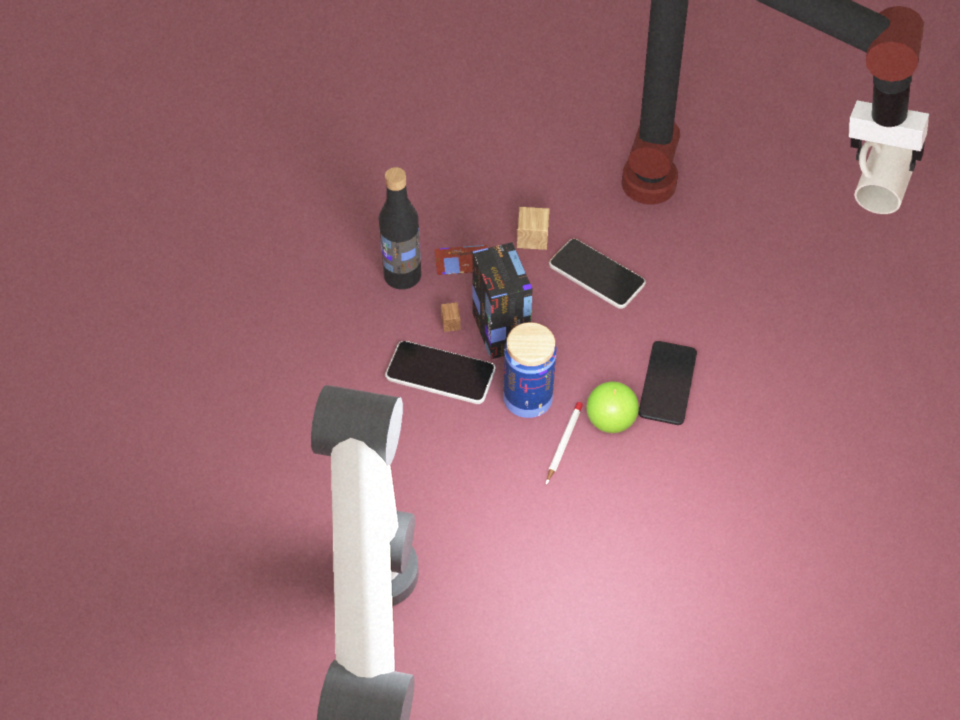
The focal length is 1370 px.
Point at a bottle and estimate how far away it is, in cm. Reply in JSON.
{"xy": [399, 234], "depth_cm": 204.9}
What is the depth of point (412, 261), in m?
2.112
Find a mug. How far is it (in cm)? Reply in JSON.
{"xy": [883, 177], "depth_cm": 207.6}
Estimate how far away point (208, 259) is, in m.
2.193
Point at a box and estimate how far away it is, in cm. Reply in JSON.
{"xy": [499, 295], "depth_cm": 195.9}
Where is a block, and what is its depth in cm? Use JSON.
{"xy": [450, 317], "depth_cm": 208.6}
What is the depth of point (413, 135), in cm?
235.2
